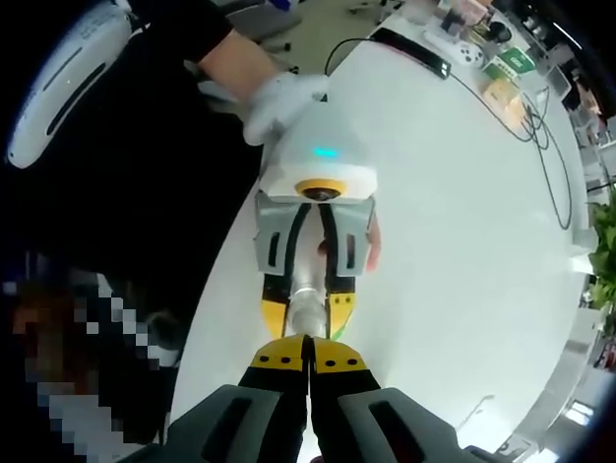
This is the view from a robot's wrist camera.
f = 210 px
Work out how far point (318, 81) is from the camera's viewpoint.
9.8 centimetres.
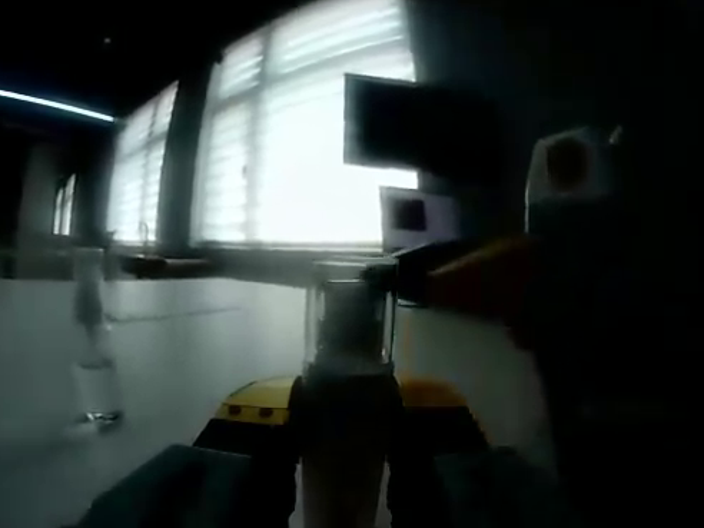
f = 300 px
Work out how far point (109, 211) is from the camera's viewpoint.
304.6 centimetres.
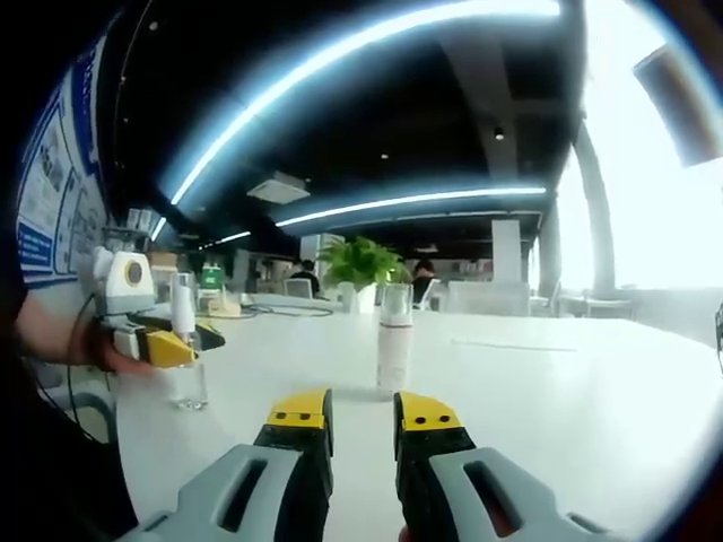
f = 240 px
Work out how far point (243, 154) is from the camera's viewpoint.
281.5 centimetres.
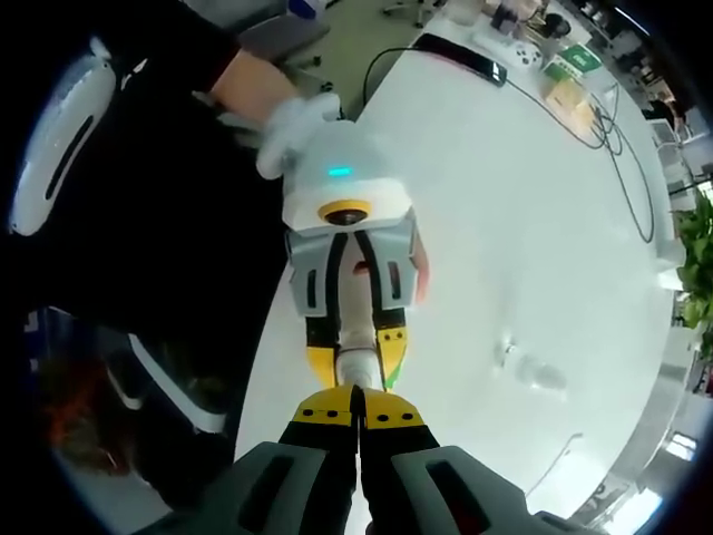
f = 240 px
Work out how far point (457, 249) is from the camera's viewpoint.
24.4 centimetres.
